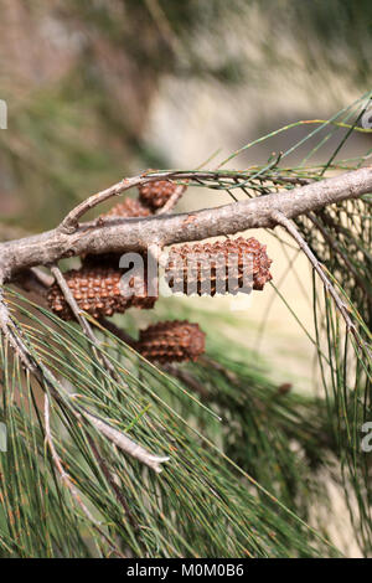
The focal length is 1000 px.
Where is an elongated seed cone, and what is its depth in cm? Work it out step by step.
Pixel: (101, 293)
Opposite edges: (47, 295), (154, 297)
Size in pixels = sqrt((154 - 47)**2 + (297 - 295)**2) = 107 px
Real size ~ 3.0 cm
Depth = focal length * real size / size in pixels = 1000 * 3.0 / 107 = 28.0 cm
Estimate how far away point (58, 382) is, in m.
0.250
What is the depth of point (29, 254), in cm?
28.0
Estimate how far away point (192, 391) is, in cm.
35.0
